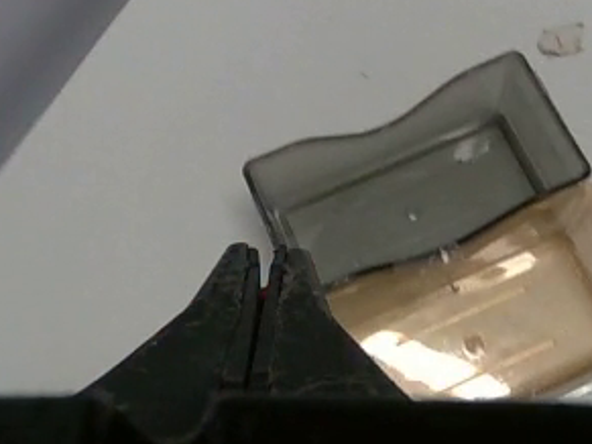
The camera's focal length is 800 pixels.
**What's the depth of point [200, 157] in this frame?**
49.2 centimetres

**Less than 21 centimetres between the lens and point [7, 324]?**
no

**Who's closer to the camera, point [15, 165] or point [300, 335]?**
point [300, 335]

